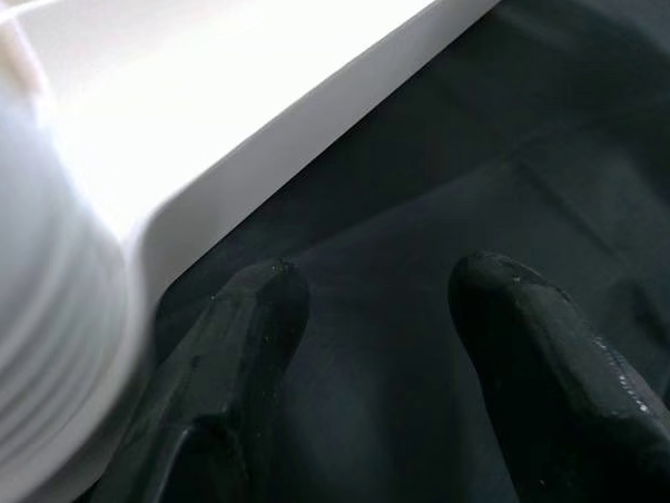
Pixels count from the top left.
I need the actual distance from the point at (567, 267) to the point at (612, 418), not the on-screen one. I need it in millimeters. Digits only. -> 129
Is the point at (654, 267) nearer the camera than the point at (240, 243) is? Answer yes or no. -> No.
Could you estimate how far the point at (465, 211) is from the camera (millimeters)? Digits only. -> 171
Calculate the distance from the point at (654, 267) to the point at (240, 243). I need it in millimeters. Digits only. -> 162
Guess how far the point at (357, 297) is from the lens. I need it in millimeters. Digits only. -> 135
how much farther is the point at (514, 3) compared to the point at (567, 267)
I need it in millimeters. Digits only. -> 79
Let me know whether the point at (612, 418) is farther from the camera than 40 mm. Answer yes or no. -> Yes.
